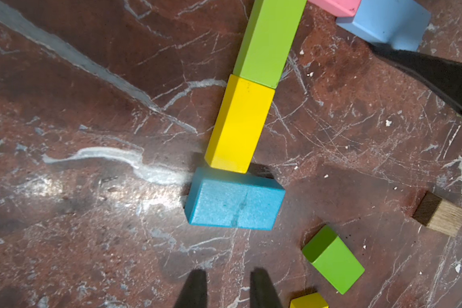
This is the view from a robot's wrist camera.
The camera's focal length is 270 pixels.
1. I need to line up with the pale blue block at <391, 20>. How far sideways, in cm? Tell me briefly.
Approximately 10.0 centimeters right.
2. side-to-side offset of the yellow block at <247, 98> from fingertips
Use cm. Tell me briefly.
Just about 1.0 centimeters right.
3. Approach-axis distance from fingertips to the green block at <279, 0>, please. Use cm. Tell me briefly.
Something like 9.0 centimeters.
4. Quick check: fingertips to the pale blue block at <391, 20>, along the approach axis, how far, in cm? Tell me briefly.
11.4 centimeters forward.
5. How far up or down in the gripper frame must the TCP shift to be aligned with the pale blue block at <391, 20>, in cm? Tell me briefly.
It's 7.1 centimeters up.
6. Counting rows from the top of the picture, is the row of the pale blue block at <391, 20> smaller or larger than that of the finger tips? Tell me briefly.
The row number is smaller for the pale blue block at <391, 20>.
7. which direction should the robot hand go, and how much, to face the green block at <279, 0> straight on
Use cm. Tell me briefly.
Approximately 2.6 centimeters right and 8.2 centimeters up.
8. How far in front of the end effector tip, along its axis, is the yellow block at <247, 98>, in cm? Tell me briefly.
Around 7.8 centimeters to go.
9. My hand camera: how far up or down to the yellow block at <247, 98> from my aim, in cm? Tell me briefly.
3.7 centimeters up relative to the gripper axis.
